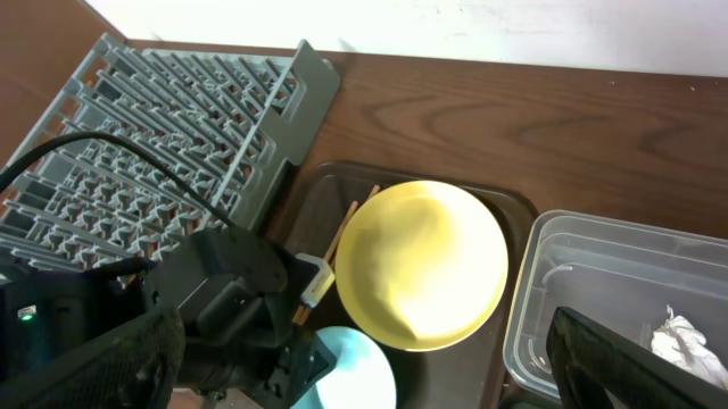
- Range to the white tissue @ 678,340? (in m) Return JSON.
- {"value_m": 0.293}
- How far sideways must you move the gripper to be aligned with the white tissue @ 678,340? (in m) Return JSON. Use signs: + is right.
- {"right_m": 0.254}
